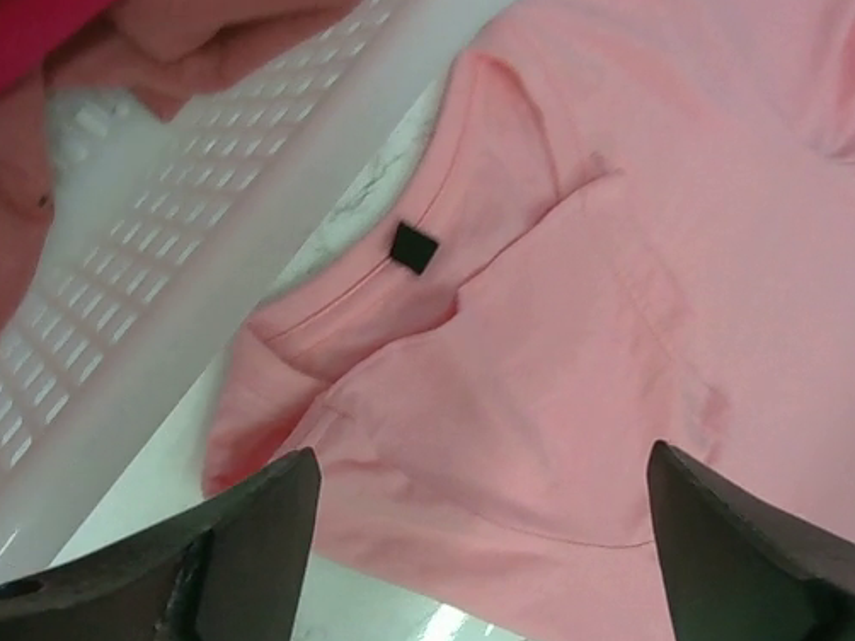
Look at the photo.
1. Would the pink shirt at (677, 261) sit on the left once the photo is rotated through 180 degrees?
yes
2. Would you be wrong to say the pink shirt at (677, 261) is in neither the centre nor the left of the picture?
no
